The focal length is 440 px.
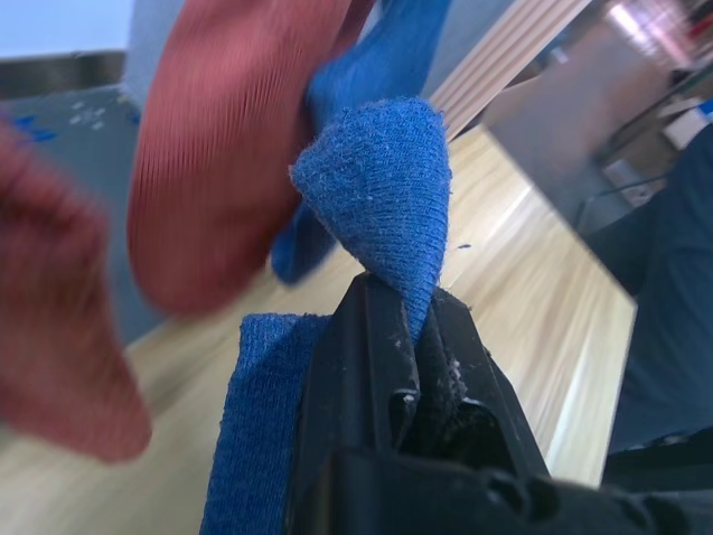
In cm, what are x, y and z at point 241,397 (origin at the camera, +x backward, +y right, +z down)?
(-9.2, -2.4, 2.7)

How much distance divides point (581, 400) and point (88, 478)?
32.1 cm

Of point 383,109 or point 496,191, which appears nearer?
point 383,109

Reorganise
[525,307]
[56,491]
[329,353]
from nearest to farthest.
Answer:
[329,353], [56,491], [525,307]

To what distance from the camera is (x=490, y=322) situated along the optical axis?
0.34m

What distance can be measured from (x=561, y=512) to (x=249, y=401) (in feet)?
0.20

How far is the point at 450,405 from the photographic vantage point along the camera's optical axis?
0.06 meters

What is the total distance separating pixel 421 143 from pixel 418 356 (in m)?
0.04

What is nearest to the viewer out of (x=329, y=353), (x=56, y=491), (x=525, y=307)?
(x=329, y=353)

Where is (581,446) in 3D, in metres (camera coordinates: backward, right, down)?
(-0.309, 0.159, 0.126)

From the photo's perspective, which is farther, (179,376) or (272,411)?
(179,376)

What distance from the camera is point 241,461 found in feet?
0.28

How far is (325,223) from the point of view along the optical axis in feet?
0.31

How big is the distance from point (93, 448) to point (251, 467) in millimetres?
120

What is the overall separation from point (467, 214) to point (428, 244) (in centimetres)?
33.6

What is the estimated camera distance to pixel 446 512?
47 mm

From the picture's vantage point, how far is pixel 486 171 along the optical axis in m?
0.45

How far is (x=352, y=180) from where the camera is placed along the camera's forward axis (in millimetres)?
83

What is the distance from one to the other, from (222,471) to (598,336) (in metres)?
0.39

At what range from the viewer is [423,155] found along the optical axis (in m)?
0.08

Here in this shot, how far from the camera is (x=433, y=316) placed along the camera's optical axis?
7.7cm

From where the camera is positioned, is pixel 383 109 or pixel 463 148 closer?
pixel 383 109

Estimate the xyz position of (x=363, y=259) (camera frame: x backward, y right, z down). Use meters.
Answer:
(-0.086, 0.001, -0.002)
